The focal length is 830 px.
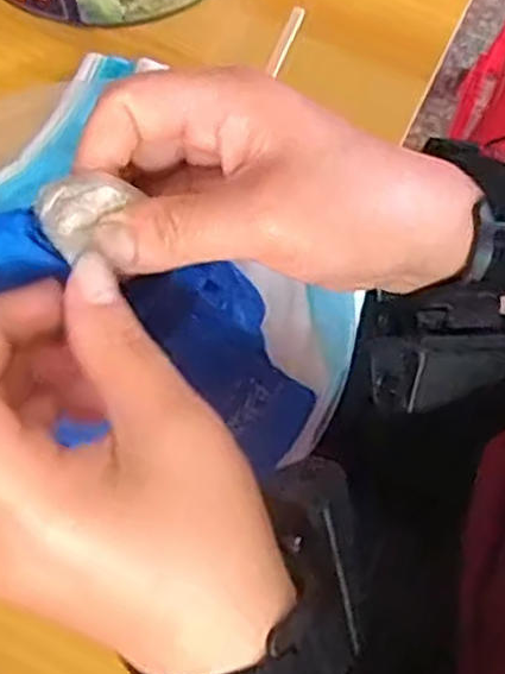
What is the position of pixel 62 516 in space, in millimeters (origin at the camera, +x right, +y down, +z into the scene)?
(-49, 46, 220)

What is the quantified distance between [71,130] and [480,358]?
0.822ft

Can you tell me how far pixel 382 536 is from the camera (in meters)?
0.416

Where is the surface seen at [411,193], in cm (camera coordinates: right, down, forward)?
(5.3, -4.9, 27.8)

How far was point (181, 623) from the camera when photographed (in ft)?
0.787

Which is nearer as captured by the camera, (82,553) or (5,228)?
(82,553)

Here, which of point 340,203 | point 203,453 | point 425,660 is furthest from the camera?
point 425,660

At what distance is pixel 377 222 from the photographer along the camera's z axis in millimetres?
272

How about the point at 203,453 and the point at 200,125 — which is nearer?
the point at 203,453

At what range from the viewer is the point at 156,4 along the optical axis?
1.547ft

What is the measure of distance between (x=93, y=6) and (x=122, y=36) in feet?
0.076

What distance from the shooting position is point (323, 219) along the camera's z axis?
26.5 centimetres

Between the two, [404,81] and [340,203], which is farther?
[404,81]

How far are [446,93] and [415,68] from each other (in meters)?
0.583

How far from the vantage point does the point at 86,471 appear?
0.737ft

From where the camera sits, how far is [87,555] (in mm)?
224

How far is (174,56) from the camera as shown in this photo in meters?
0.477

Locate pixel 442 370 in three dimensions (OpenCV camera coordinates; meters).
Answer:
(0.071, 0.012, 0.313)

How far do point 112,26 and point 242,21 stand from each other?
0.255 ft

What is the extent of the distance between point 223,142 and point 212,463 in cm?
10.5

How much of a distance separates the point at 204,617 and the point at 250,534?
0.026 metres

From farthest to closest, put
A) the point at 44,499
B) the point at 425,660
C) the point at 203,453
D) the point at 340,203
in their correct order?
the point at 425,660 → the point at 340,203 → the point at 203,453 → the point at 44,499

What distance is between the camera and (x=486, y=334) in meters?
0.321
